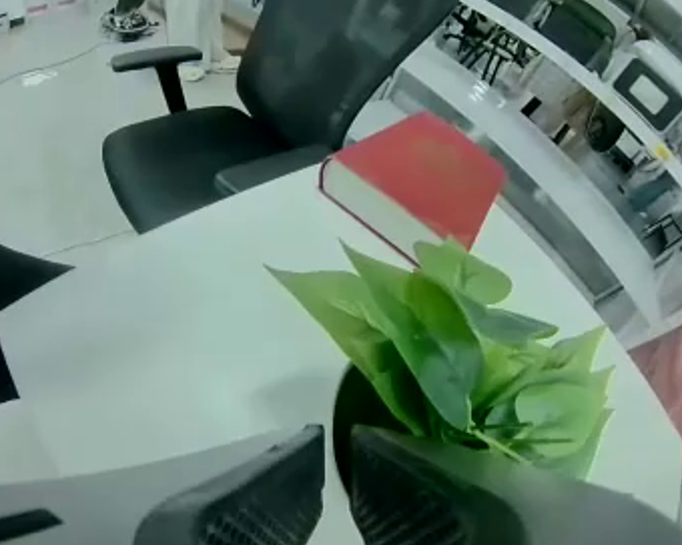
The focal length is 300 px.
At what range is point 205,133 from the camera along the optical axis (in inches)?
29.67

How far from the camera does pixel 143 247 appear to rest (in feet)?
0.79

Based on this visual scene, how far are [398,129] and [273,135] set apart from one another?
0.58 metres

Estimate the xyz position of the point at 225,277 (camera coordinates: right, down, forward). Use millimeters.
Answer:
(-100, 4, 253)

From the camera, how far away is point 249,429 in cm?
19.7

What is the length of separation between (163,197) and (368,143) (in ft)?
1.62

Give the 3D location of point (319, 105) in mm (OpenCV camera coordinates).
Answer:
(-49, -407, 681)

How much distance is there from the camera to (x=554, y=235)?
1.66m

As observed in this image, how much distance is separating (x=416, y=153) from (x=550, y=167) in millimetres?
1224

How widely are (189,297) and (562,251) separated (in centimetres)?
207.9

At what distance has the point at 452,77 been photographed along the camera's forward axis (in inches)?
54.32

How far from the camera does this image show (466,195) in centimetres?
35.7

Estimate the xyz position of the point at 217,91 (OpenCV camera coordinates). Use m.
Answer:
(-0.814, -1.217, 1.762)

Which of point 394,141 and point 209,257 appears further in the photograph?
point 394,141

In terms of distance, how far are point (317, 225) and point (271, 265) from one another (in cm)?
7.4

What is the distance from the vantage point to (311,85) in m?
0.67

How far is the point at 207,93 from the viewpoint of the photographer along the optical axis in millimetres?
1719

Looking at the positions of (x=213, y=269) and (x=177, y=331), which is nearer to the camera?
(x=177, y=331)

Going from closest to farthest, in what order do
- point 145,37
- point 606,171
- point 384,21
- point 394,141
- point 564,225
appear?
point 394,141
point 384,21
point 564,225
point 145,37
point 606,171

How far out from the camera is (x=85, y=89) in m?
1.34

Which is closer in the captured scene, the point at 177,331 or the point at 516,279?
the point at 177,331

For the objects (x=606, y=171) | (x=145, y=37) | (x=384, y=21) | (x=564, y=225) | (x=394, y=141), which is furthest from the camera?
(x=606, y=171)

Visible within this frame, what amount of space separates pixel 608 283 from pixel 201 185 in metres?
2.17
